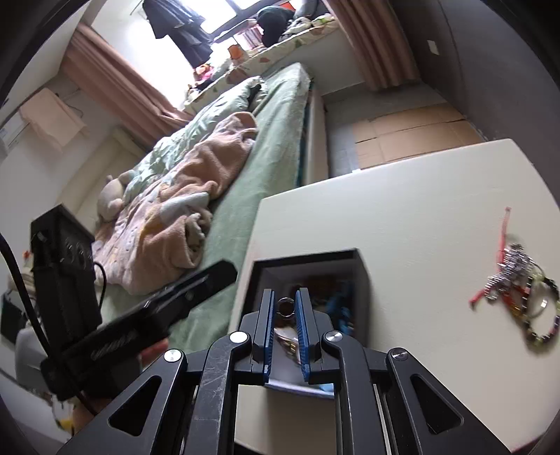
Question: depth check: the surface at (287, 164) vs the surface at (433, 286), which is farther
Answer: The surface at (287, 164)

Question: Camera-wise, the box located at (362, 280) or the surface at (318, 89), which is closer?
Answer: The box located at (362, 280)

Question: How far away from the viewer does the surface at (428, 255) sit? No need to be exact.
Answer: 7 in

Question: Say the depth of the surface at (234, 119). No need to be exact.
Answer: 23 in

Question: How long would a straight line from the surface at (234, 119) to the surface at (358, 299) be? No need to be exact.
Answer: 25 in

Question: At what distance from the camera does the surface at (358, 299) appear? No need to be exact.
Answer: 6 in

